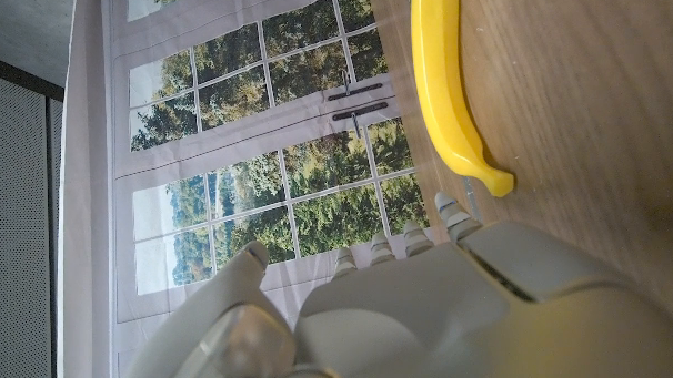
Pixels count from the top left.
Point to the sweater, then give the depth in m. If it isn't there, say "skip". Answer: skip
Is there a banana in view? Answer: yes
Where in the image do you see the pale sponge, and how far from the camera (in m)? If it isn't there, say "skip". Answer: skip
